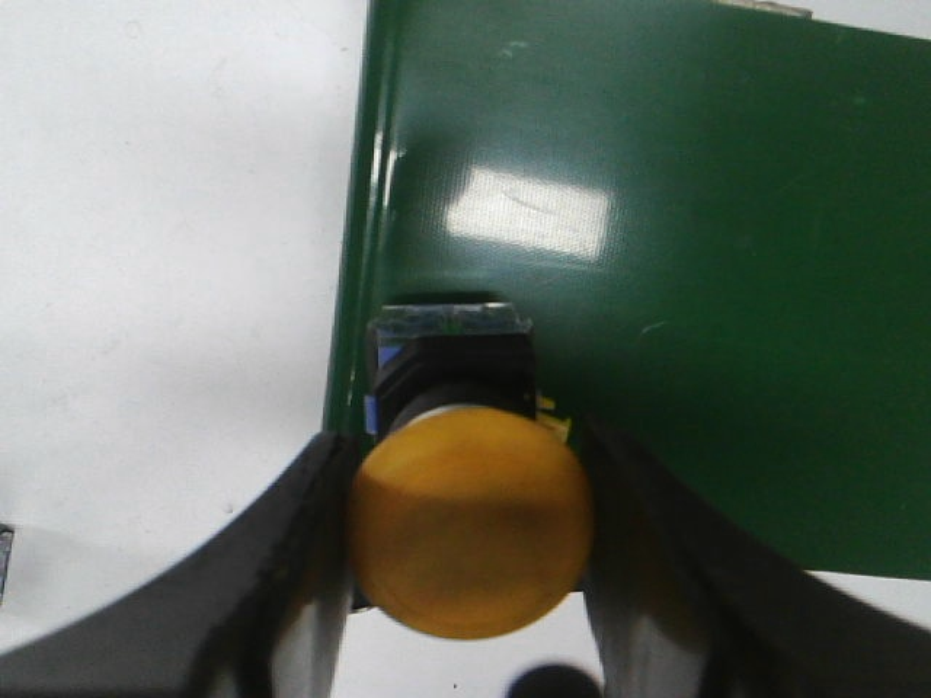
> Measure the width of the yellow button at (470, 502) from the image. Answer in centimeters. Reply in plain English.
Approximately 3.8 centimeters.
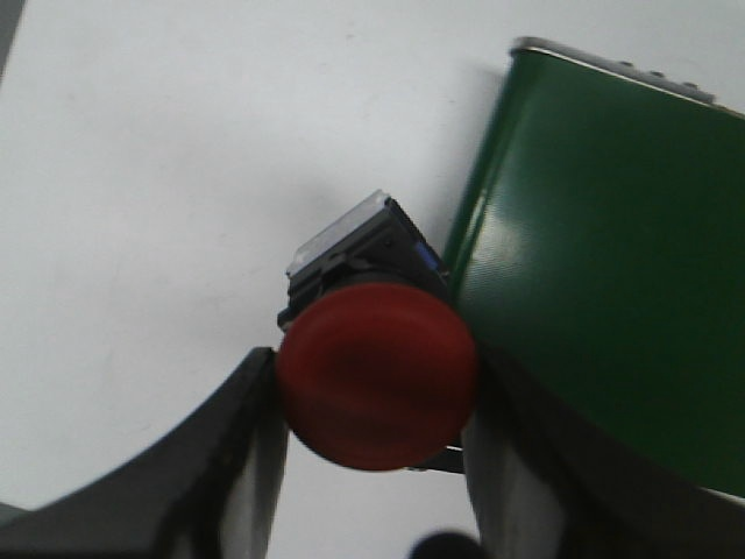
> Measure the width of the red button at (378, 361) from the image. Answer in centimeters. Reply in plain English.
Approximately 3.8 centimeters.
